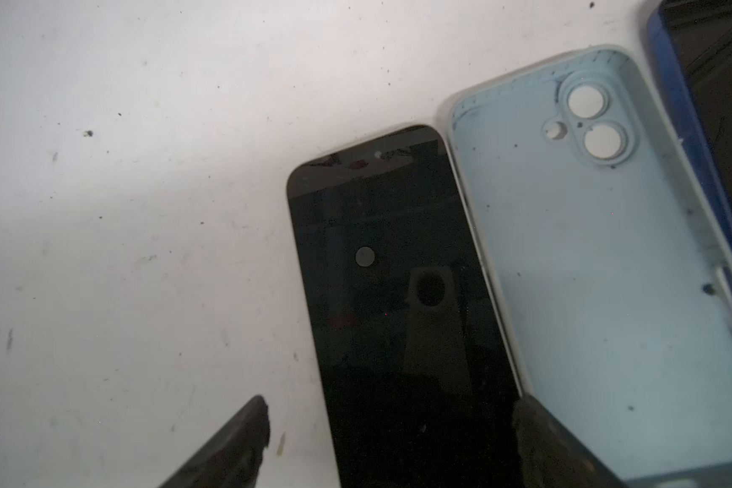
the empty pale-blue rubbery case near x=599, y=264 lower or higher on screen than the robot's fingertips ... Higher
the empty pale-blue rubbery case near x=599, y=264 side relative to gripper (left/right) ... Right
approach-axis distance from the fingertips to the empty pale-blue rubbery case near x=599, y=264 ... 1.2in
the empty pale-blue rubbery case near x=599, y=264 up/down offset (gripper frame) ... Up by 1.3in
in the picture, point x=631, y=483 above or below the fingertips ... Below
